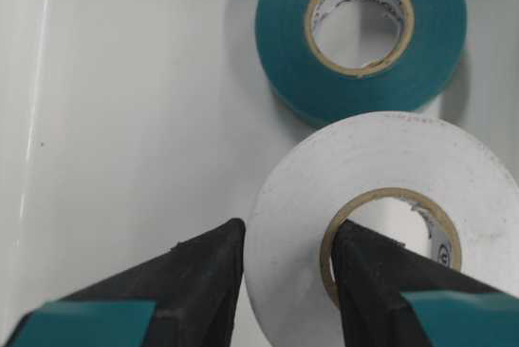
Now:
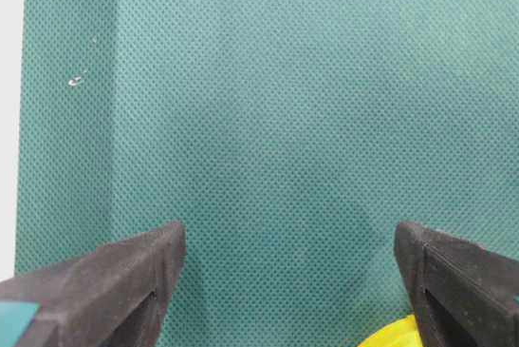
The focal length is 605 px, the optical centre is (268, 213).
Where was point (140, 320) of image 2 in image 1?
on the gripper
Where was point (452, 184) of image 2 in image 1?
out of view
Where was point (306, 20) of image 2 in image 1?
out of view
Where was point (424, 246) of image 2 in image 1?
on the gripper
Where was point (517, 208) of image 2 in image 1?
out of view
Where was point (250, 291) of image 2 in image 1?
out of view
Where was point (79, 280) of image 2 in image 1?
on the gripper
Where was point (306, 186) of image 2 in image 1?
out of view
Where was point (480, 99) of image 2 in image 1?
out of view
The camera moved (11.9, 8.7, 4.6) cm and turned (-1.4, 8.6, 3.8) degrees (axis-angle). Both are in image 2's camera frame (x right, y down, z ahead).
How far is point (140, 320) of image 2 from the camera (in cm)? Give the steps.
In image 1: it moves with the camera, so can't triangulate
Depth by eye ≈ 12.6 cm
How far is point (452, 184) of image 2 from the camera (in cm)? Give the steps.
In image 1: out of view, so can't triangulate
Depth by eye ≈ 17.5 cm
